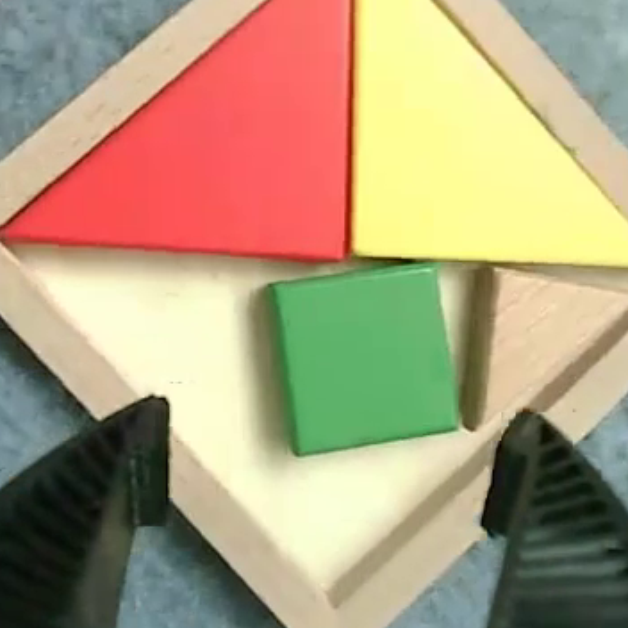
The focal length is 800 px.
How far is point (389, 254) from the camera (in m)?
0.165
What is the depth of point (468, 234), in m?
0.167
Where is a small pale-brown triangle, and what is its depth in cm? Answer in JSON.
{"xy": [541, 334], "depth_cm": 17.1}
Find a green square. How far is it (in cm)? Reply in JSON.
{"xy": [363, 357], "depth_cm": 16.4}
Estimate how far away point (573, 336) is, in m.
0.170
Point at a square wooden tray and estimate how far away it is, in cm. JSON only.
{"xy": [152, 72], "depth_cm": 15.9}
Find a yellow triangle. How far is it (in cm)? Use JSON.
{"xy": [450, 156], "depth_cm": 16.7}
